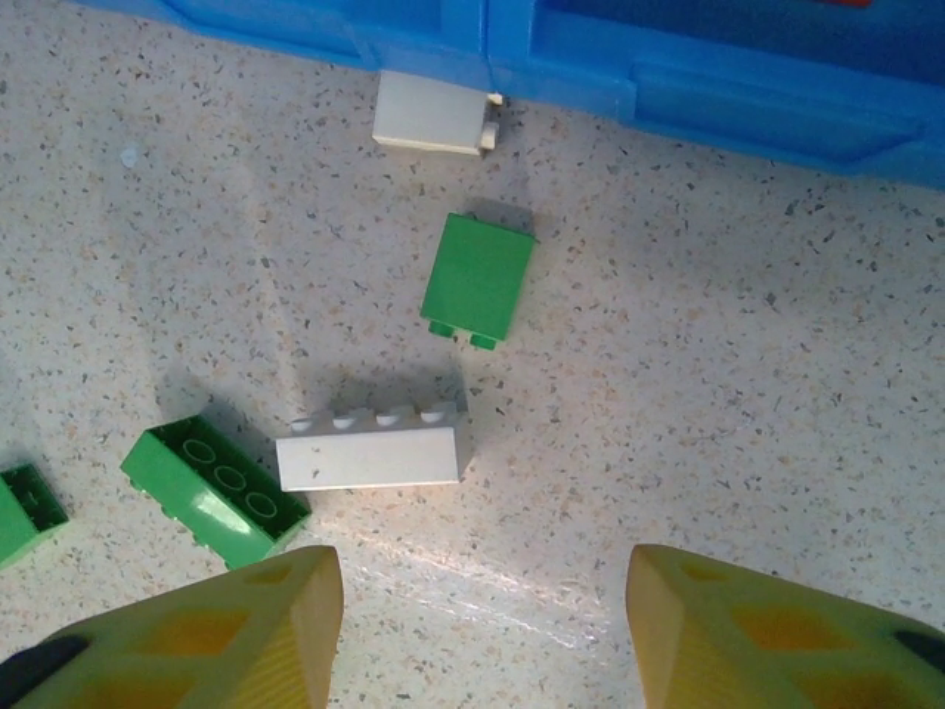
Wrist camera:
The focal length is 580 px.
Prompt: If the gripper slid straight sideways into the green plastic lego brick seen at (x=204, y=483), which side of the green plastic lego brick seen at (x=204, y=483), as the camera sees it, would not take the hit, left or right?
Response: left

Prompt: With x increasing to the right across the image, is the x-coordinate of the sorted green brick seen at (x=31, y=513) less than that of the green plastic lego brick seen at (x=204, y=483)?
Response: yes

